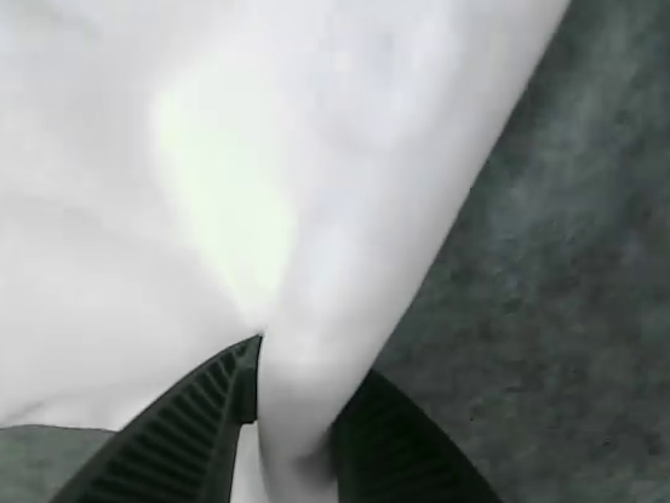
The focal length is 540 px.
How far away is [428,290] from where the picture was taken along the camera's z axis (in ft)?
0.453

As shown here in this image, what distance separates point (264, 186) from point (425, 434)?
0.061 m

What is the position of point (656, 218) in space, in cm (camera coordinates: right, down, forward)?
(7.9, -0.8, 13.6)

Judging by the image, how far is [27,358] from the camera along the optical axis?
0.437 ft

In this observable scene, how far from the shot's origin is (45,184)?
0.402 feet

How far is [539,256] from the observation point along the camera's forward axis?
137 millimetres

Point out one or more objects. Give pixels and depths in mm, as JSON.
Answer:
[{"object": "white shirt", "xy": [230, 158], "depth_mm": 118}]

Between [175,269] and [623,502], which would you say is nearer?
[175,269]

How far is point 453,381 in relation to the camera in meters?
0.149

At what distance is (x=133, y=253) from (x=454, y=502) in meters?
0.085

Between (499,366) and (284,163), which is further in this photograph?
(499,366)

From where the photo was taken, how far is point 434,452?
9.3cm

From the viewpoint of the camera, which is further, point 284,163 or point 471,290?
point 471,290

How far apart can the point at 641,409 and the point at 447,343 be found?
6.2cm

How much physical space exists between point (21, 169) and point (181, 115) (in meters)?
0.037

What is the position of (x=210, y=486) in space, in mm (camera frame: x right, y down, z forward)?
(-20, 37, 86)

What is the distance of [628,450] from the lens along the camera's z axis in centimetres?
16.2

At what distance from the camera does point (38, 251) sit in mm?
127
